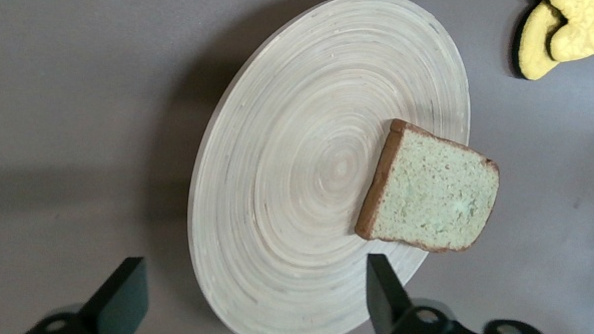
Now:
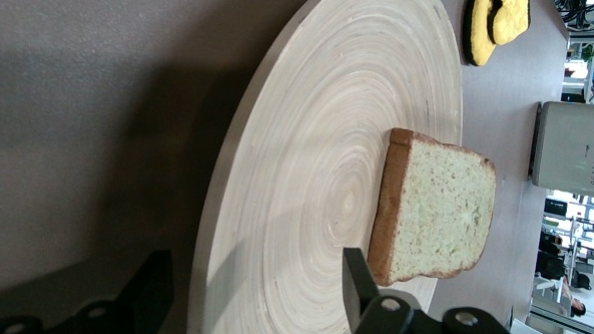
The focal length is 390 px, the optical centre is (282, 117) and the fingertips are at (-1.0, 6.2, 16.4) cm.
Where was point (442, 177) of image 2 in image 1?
[434, 165]
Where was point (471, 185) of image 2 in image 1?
[467, 178]
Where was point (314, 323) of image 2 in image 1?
[298, 247]
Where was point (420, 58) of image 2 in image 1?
[421, 64]
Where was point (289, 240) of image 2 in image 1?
[281, 178]
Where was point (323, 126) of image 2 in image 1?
[317, 105]
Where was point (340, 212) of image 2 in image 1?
[331, 173]
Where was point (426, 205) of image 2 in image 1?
[414, 185]
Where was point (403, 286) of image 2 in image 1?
[385, 245]
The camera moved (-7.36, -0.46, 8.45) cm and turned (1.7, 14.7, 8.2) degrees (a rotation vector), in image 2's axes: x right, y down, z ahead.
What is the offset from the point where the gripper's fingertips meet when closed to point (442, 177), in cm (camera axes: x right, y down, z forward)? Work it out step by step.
Same point in image 1: (434, 165)
Lens distortion: small
Corrected for the turn = (434, 165) rotated by (-1.7, -14.7, -8.2) degrees = (333, 159)
Shift in x = 333 - 442 = -109 px
Pixels from centre = 333 - 282 = 51 px
Depth = (focal length * move right - pixels from centre * move ahead) / shift = (390 * (-7.36) - 51 * 8.45) / (-109) = (-2870.4 - 430.95) / (-109) = -3301.35 / (-109) = 30.3 cm
Right of the camera = (x - centre x) * depth / focal length = (442 - 282) * 30.3 / 390 = 12.4 cm
Down from the camera = (y - centre y) * depth / focal length = (177 - 117) * 30.3 / 390 = 4.7 cm
Offset = (right, down, depth) - fingertips = (12.4, 4.7, 30.3) - (-1.0, 6.2, 16.4) = (13.4, -1.5, 13.9) cm
If I closed now, would that point be between the fingertips? no
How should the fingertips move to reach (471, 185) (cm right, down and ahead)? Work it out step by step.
Same point in image 1: (467, 178)
Lens distortion: small
Corrected for the turn = (467, 178) rotated by (-1.7, -14.7, -8.2) degrees = (363, 166)
Shift in x = 363 - 471 = -108 px
Pixels from centre = 363 - 282 = 81 px
Depth = (focal length * move right - pixels from centre * move ahead) / shift = (390 * (-7.36) - 81 * 8.45) / (-108) = (-2870.4 - 684.45) / (-108) = -3554.85 / (-108) = 32.9 cm
Right of the camera ≈ 16.1 cm
Down from the camera ≈ 5.7 cm
Offset = (right, down, depth) - fingertips = (16.1, 5.7, 32.9) - (-1.0, 6.2, 16.4) = (17.1, -0.5, 16.5) cm
If I closed now, would that point be between the fingertips? no
